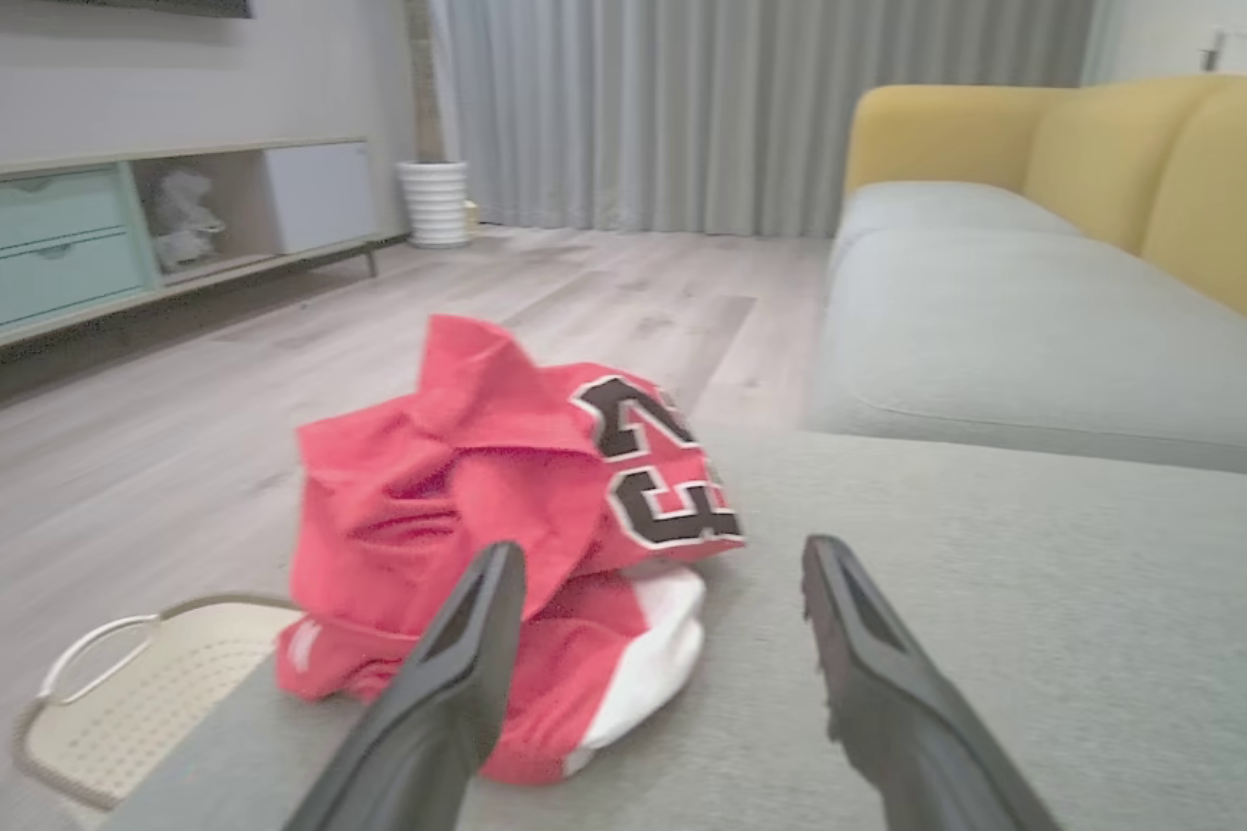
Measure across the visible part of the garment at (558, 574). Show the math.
Actual size ≈ 18.3 cm
Opposite edges: (307, 478), (701, 629)
Size in pixels = sqrt((701 - 307)^2 + (629 - 478)^2) = 422 px
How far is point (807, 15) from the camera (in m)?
3.234
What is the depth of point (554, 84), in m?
3.637
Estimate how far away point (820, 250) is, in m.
3.304
